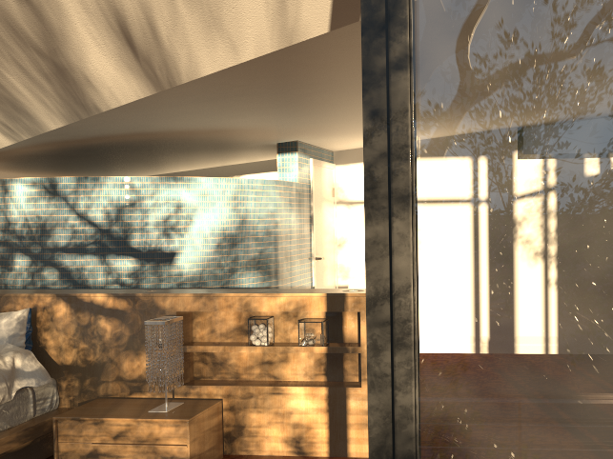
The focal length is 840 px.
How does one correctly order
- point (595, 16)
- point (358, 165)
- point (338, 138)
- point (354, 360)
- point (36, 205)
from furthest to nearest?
point (358, 165), point (338, 138), point (36, 205), point (354, 360), point (595, 16)

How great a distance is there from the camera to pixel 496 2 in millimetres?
1878

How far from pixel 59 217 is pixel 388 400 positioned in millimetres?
4739

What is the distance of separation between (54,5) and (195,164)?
5064mm

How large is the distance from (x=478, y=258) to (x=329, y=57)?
257 cm

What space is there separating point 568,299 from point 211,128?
473 centimetres

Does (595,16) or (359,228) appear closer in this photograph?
(595,16)

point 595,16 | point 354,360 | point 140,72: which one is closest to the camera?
point 595,16

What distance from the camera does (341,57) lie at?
14.1ft

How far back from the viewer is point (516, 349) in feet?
6.17

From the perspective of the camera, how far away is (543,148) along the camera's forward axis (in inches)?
73.0

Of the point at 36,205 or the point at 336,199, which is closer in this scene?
the point at 36,205

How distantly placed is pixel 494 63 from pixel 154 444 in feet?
11.3

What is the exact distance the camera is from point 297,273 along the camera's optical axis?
24.6 feet

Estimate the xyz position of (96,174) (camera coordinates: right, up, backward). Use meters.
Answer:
(-2.03, 0.53, -8.73)

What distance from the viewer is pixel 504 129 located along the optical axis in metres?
1.88

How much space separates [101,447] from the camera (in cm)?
479

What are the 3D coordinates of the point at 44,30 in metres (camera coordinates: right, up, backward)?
(-1.13, 0.87, -3.94)

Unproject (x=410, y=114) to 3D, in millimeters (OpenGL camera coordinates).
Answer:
(239, 264, -1929)

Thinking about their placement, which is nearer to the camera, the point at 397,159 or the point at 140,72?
the point at 397,159

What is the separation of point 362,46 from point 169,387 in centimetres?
327

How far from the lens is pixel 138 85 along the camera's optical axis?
4675 mm

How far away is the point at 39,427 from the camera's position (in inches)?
199
